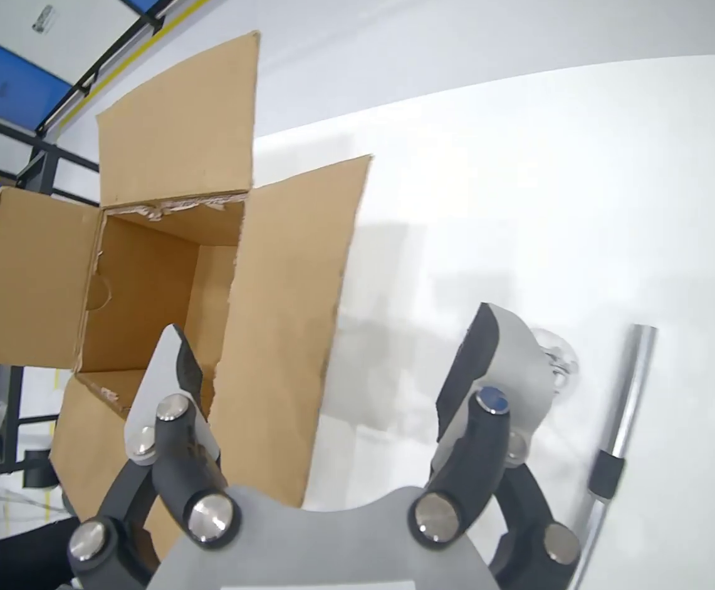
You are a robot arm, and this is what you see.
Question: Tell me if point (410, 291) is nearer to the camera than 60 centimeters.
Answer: yes

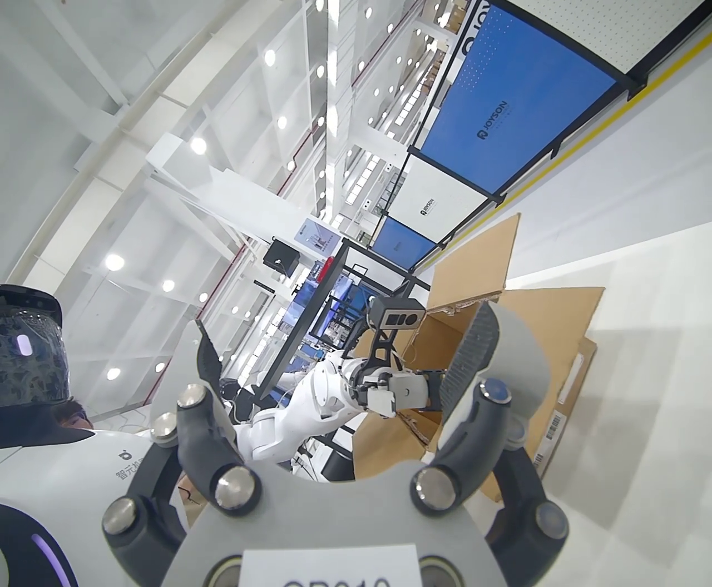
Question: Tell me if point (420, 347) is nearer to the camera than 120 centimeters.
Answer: yes

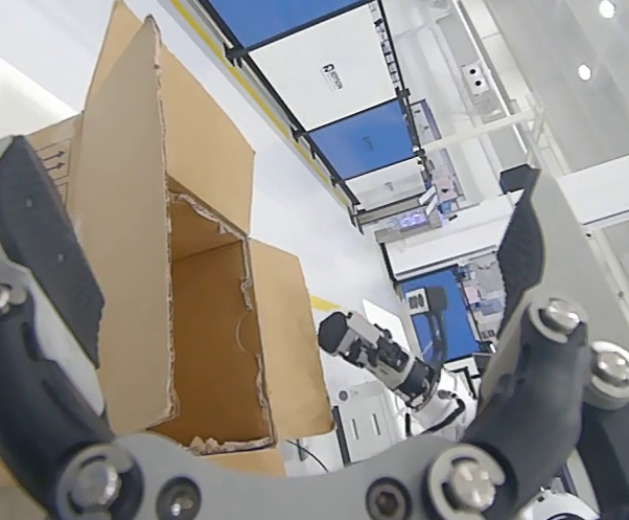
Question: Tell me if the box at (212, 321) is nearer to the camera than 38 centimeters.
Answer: no

